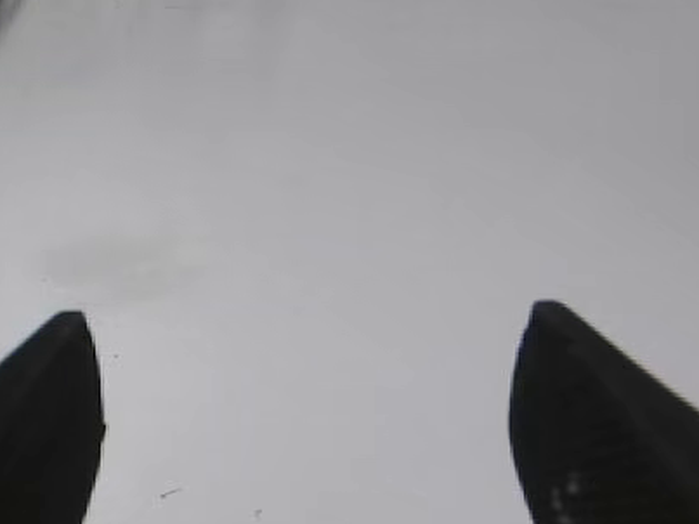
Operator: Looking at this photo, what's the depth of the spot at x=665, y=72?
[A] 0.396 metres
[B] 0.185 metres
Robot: [A] 0.396 metres
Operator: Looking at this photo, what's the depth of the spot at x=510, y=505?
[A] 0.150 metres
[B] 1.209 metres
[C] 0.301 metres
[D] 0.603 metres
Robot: [C] 0.301 metres
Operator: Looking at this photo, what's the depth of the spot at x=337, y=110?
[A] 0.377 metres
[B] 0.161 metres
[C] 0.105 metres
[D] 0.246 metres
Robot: [A] 0.377 metres
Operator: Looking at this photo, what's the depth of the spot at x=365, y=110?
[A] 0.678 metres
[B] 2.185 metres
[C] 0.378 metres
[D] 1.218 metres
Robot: [C] 0.378 metres
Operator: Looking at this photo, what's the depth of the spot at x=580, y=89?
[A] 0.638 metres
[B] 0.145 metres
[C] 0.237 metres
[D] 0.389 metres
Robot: [D] 0.389 metres
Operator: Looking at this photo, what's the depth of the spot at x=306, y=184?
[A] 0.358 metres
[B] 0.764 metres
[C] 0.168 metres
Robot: [A] 0.358 metres
